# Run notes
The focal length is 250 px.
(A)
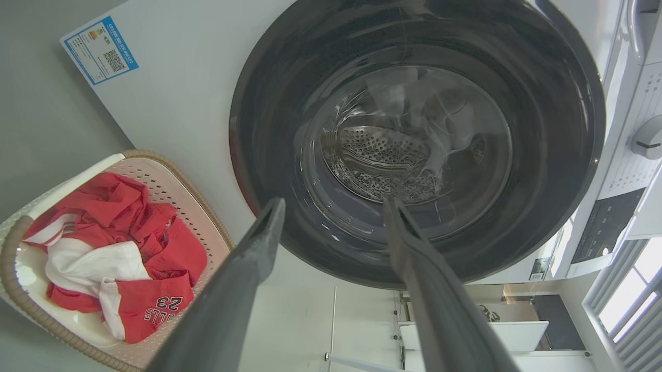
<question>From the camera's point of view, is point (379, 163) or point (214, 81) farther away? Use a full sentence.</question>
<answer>Measured from the camera, the farther of point (214, 81) and point (379, 163) is point (379, 163).</answer>
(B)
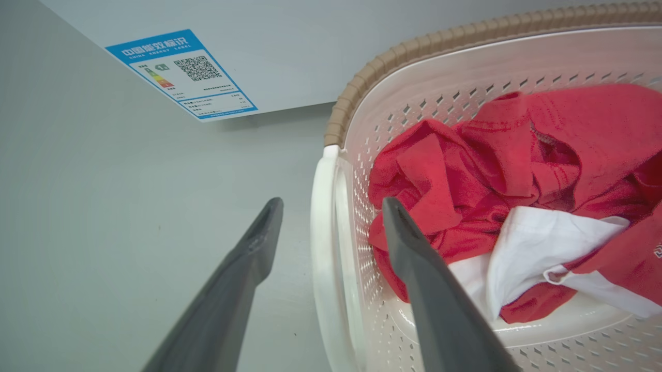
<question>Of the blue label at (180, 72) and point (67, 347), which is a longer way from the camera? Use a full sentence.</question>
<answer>Of the two, the blue label at (180, 72) and point (67, 347), the farther is point (67, 347).</answer>
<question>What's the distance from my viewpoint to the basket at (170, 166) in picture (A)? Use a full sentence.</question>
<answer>The distance between the lens and the basket at (170, 166) in picture (A) is 38.1 cm.</answer>
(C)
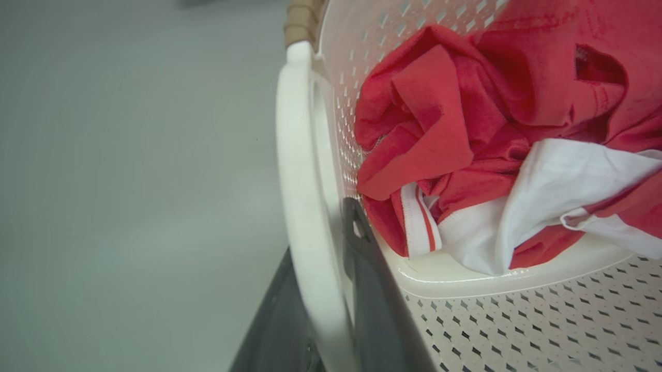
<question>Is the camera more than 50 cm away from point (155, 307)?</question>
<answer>Nope</answer>
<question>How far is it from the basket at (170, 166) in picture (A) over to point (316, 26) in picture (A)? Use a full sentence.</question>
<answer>Point (316, 26) in picture (A) lies at a distance from the basket at (170, 166) in picture (A) of about 29.0 cm.</answer>
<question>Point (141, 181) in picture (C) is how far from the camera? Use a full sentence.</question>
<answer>Relative to the camera, point (141, 181) in picture (C) sits at a depth of 37.8 cm.</answer>
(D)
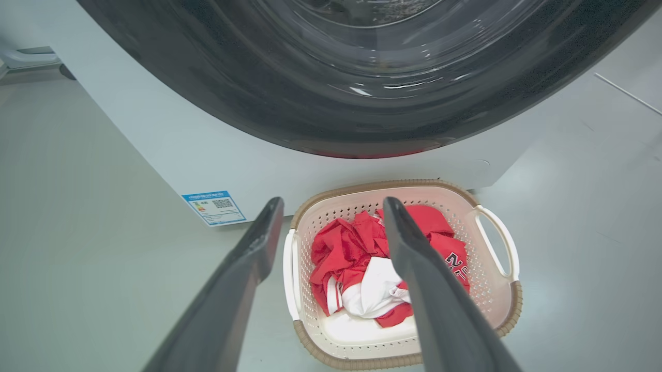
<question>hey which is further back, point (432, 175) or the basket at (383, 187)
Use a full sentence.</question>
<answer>For point (432, 175) versus the basket at (383, 187), the deeper object is point (432, 175).</answer>
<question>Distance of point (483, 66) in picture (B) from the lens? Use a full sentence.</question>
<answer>The depth of point (483, 66) in picture (B) is 15.8 cm.</answer>
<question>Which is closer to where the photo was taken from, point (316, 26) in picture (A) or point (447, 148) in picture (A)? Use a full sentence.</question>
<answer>From the camera's viewpoint, the closer of point (316, 26) in picture (A) and point (447, 148) in picture (A) is point (316, 26) in picture (A).</answer>
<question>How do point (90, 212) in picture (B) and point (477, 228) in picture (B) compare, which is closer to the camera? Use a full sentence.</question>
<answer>Between point (90, 212) in picture (B) and point (477, 228) in picture (B), the one closer to the camera is point (477, 228) in picture (B).</answer>
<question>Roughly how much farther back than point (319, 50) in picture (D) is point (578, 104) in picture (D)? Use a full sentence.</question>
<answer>The difference in camera distance, point (578, 104) in picture (D) minus point (319, 50) in picture (D), is 55.7 cm.</answer>
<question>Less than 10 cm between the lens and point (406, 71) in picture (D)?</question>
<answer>Nope</answer>
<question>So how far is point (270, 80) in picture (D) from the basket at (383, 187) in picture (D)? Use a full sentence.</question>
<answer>Measured point to point, point (270, 80) in picture (D) and the basket at (383, 187) in picture (D) are 23.2 cm apart.</answer>
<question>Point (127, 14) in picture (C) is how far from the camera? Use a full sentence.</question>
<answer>Seen from the camera, point (127, 14) in picture (C) lies at a depth of 37.0 cm.</answer>
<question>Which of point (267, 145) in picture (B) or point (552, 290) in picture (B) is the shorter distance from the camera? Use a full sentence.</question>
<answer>Between point (552, 290) in picture (B) and point (267, 145) in picture (B), the nearer to the camera turns out to be point (552, 290) in picture (B).</answer>
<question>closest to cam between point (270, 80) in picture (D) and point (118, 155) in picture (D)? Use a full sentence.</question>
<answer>Comparing point (270, 80) in picture (D) with point (118, 155) in picture (D), the nearer to the camera is point (270, 80) in picture (D).</answer>
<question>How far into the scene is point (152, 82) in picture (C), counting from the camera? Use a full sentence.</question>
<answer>Looking through the camera, point (152, 82) in picture (C) is about 37.7 cm away.</answer>
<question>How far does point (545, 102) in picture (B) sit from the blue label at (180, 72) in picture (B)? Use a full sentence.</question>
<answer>The blue label at (180, 72) in picture (B) and point (545, 102) in picture (B) are 27.7 cm apart.</answer>
